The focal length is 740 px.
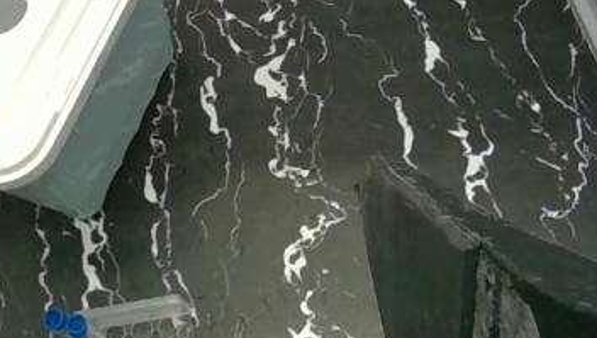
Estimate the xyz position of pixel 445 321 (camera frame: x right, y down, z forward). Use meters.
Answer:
(0.020, 0.021, 0.110)

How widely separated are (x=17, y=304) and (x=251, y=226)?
0.610ft

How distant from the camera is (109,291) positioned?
53.9cm

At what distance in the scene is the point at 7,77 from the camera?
1.432 ft

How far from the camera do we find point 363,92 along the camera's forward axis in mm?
580

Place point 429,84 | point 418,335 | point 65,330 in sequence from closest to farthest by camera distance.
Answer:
point 418,335
point 65,330
point 429,84

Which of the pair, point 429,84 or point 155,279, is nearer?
point 155,279

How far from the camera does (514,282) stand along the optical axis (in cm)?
8.8

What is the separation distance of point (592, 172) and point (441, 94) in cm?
11.4

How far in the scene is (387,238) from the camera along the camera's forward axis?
0.448ft

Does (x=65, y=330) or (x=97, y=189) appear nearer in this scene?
(x=65, y=330)

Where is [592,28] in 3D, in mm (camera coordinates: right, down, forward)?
(217, -107, 577)

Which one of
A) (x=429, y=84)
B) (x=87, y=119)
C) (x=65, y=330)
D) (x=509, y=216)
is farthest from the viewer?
(x=429, y=84)

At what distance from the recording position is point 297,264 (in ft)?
1.749

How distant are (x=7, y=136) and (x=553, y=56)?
1.307ft

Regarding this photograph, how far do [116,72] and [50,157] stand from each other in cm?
10.4

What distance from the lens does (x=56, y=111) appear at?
1.391 feet

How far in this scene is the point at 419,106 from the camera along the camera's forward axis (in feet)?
1.871

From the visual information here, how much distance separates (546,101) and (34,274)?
0.401m

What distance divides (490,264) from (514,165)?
0.468m

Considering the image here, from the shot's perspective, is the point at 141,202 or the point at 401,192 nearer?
the point at 401,192

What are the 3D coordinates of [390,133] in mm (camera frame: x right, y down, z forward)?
(66, -28, 564)

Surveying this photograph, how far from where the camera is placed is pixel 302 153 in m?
0.565
